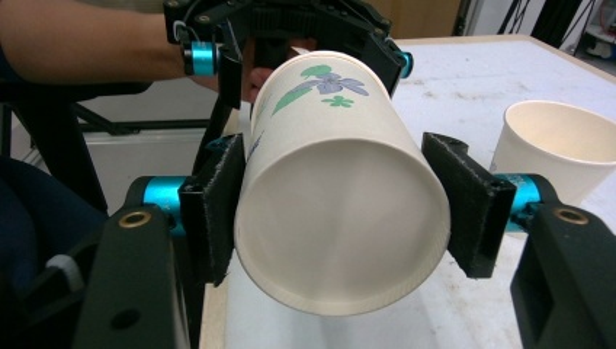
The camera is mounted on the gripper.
At what distance from the camera does the spot at <41, 185> appear? No need to be exact.

313 mm

Is it the case that the spot at <449, 278> is closer to the camera than the spot at <544, 202>? Write 1 for yes and 0 for no.

0

Who's farther from the camera here, the spot at <395, 54> or the spot at <236, 259>?

The spot at <236, 259>

is the spot at <430, 23> nearer to camera compared to the spot at <167, 127>
Write 1 for yes and 0 for no.

0

Using depth, how far is the spot at <430, 23> from the spot at <449, 278>? No need to be exact.

1903 mm

